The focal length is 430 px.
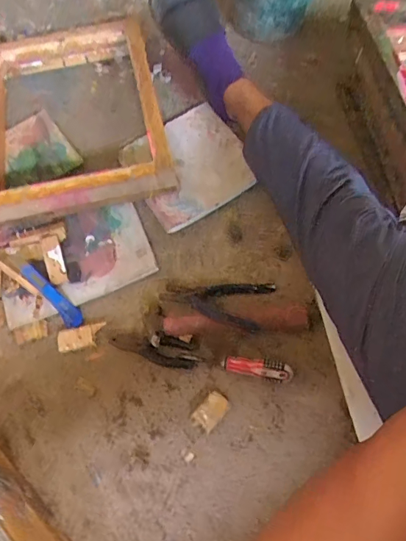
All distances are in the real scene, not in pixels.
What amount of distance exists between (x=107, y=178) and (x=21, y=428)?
1.381 feet

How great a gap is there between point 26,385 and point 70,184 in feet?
1.102

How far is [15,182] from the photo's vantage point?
2.691ft

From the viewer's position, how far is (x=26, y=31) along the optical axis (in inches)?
39.72

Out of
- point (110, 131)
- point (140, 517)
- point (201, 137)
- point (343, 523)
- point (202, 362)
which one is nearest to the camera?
point (343, 523)

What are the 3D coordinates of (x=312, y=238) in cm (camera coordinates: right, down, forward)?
(18.3, -5.4, 73.0)

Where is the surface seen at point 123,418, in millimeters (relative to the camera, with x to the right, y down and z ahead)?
(-121, 227, 665)

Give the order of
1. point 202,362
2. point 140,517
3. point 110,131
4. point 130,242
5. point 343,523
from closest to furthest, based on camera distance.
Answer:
1. point 343,523
2. point 140,517
3. point 202,362
4. point 130,242
5. point 110,131

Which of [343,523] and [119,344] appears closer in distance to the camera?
[343,523]

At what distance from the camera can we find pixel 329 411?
64.4 centimetres

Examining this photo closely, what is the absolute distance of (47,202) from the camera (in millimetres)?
742

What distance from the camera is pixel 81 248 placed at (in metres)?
0.775

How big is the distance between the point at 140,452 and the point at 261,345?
0.245 meters

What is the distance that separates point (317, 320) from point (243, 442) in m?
0.223

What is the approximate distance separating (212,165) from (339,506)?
0.690m

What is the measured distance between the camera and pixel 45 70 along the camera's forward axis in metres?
0.918

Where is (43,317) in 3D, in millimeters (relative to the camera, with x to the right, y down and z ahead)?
(-266, 79, 727)

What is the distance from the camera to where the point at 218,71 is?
2.853 ft

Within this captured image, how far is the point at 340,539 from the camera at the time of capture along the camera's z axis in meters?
0.345

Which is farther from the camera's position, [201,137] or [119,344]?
[201,137]

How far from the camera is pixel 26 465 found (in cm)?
63.3

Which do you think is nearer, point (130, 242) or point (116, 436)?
point (116, 436)

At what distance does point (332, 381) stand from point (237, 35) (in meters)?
0.821
